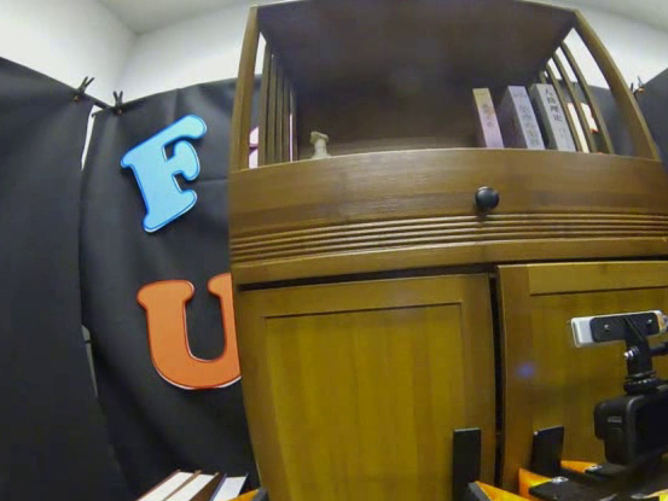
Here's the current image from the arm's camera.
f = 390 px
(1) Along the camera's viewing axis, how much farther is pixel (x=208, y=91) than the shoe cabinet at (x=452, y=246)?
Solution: 589 mm.
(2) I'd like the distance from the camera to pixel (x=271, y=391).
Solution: 374 mm.
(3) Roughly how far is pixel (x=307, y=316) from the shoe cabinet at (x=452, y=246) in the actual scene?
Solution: 165 mm.
